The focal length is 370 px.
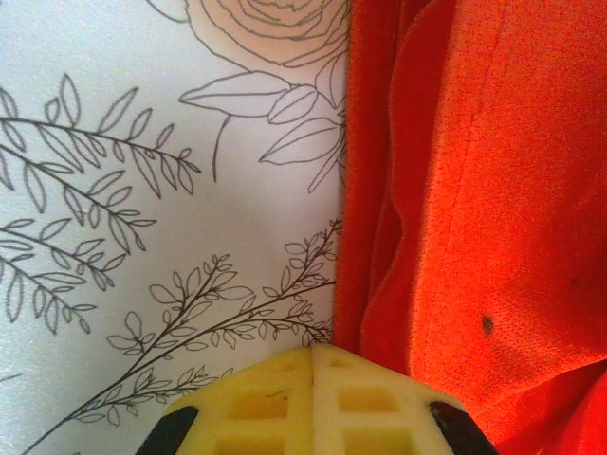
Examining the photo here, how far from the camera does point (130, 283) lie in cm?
6.6

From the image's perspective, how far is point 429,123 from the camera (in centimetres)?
6.9

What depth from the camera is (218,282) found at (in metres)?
0.07

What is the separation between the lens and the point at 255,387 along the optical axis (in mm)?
72

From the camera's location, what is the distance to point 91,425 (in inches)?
2.82

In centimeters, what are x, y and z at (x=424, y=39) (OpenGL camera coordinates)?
(2.2, 3.5, -6.8)

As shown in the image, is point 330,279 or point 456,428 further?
point 330,279

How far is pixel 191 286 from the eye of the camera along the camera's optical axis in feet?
0.24

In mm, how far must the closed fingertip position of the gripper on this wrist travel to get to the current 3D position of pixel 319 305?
17

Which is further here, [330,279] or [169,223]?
[330,279]

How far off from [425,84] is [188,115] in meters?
0.04

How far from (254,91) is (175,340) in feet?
0.17

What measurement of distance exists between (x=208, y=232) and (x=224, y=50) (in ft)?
0.10

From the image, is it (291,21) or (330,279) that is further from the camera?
(330,279)

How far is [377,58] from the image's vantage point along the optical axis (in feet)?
0.24

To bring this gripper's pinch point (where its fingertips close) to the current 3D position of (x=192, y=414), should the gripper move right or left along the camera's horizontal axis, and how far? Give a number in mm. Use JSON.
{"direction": "left", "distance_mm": 21}

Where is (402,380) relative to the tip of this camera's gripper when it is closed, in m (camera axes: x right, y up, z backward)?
(0.017, 0.005, 0.023)

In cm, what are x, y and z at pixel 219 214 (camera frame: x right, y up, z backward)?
(-1.6, 0.3, -7.0)

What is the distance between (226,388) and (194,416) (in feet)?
0.04

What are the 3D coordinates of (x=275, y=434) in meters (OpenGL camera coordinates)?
(-0.005, -0.033, -0.059)

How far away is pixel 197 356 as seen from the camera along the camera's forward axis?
0.08 m

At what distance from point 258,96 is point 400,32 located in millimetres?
32

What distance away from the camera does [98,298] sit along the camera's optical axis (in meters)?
0.07
